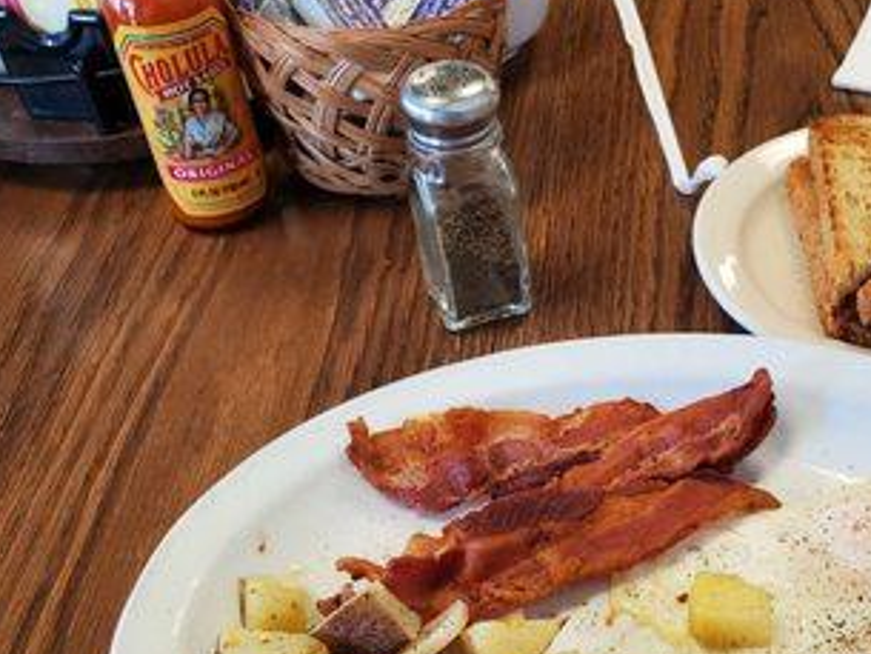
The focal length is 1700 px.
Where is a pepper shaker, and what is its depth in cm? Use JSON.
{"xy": [464, 195], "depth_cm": 60.7}
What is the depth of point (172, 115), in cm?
62.7
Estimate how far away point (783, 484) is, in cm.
57.8
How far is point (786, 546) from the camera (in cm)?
55.3
